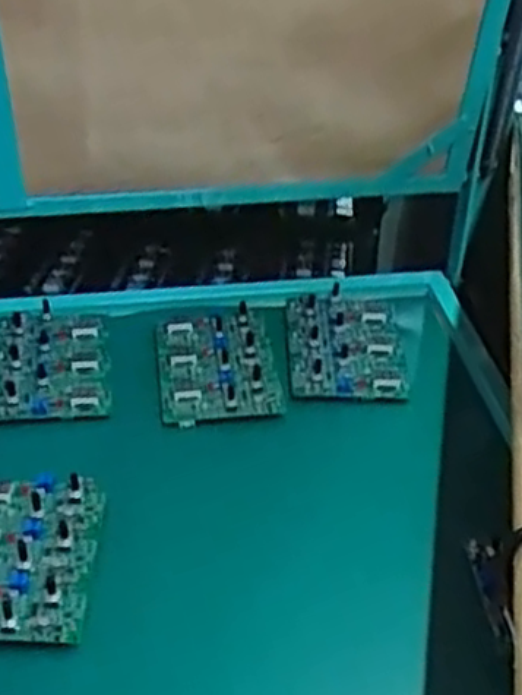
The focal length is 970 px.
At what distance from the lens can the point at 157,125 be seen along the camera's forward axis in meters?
0.820

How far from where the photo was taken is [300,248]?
4.154 feet

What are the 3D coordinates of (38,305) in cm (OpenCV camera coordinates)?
(-21.5, -4.1, 93.3)

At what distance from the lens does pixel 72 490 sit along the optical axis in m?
0.727

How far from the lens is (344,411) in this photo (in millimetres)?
837

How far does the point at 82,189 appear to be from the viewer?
35.09 inches

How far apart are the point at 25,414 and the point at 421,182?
16.72 inches

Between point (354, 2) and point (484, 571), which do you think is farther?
point (354, 2)

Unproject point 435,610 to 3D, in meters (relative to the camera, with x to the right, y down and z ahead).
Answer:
(0.122, 0.185, 0.681)

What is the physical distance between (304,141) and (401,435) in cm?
27.1

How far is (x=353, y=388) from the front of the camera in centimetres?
85.2

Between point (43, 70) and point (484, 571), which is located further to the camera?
point (43, 70)

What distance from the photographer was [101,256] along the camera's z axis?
1.289 m

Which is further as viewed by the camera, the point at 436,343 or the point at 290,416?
the point at 436,343

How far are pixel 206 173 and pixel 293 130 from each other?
8.6 cm

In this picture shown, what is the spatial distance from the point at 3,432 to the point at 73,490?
111 mm

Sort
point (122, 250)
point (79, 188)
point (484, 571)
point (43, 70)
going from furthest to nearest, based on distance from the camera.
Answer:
point (122, 250) → point (79, 188) → point (43, 70) → point (484, 571)

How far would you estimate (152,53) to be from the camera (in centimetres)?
90.3

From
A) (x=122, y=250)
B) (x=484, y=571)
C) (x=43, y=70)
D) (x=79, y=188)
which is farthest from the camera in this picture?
(x=122, y=250)

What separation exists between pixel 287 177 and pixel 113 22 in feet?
0.661

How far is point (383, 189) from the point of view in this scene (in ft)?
2.995

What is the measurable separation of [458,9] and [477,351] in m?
0.310

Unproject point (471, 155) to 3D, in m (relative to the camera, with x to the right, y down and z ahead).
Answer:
(0.194, -0.177, 0.909)
